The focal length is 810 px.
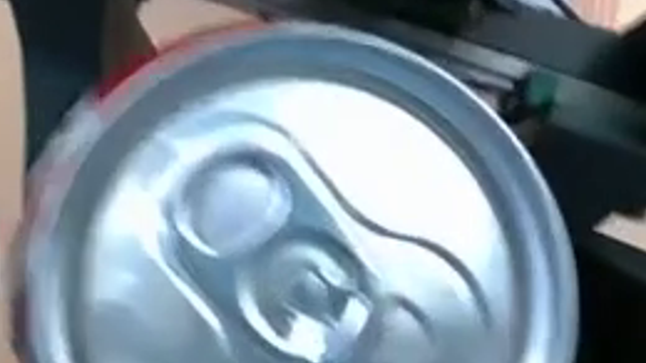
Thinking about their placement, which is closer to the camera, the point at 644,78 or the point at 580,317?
the point at 580,317

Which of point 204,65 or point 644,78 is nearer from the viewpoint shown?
point 204,65

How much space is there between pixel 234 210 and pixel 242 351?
0.054 ft

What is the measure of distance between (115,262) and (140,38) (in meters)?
0.08

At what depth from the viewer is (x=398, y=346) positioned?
98 millimetres

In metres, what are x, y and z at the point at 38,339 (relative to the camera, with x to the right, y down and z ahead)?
(-0.032, 0.018, 0.089)

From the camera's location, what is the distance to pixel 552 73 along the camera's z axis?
6.00 inches

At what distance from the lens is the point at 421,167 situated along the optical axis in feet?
0.33

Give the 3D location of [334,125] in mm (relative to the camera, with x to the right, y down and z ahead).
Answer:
(1, -7, 99)

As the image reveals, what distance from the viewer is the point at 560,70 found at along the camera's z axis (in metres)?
0.15

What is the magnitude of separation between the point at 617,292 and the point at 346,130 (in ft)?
0.11

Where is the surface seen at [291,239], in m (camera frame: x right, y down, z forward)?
(-0.004, 0.007, 0.097)

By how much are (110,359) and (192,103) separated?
1.23 inches

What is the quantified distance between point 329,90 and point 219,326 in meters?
0.03

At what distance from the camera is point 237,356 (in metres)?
0.09

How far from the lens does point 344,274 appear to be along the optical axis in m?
0.10

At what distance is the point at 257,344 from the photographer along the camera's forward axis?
0.10 meters

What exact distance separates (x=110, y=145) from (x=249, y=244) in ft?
0.07

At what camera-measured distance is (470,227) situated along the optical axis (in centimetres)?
10.1

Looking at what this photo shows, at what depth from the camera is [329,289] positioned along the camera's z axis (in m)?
0.10
